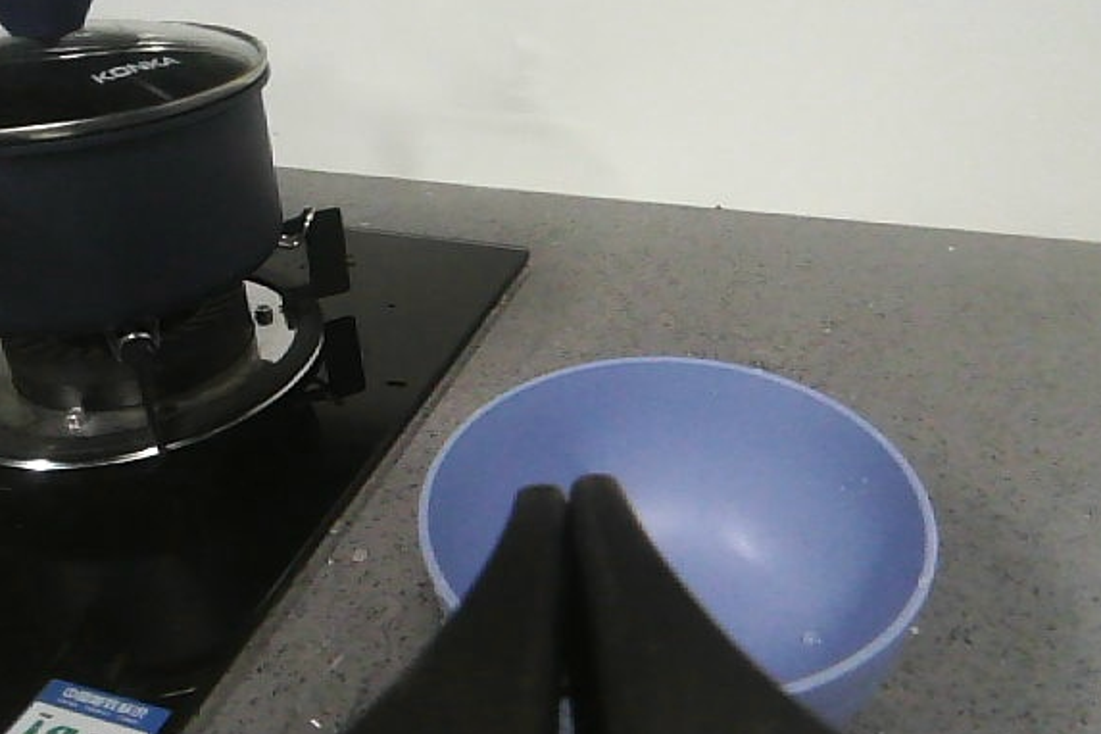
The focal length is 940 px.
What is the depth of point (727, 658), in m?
0.075
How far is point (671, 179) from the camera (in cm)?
65.4
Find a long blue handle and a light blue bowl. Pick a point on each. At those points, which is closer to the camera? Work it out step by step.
Long blue handle: pixel (41, 2), depth ≈ 38.4 cm
Light blue bowl: pixel (788, 515), depth ≈ 33.4 cm
Compare the depths: 33.4 < 38.4
Closer to the camera: light blue bowl
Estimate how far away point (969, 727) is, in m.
0.292
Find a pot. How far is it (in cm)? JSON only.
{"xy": [114, 191], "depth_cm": 35.7}
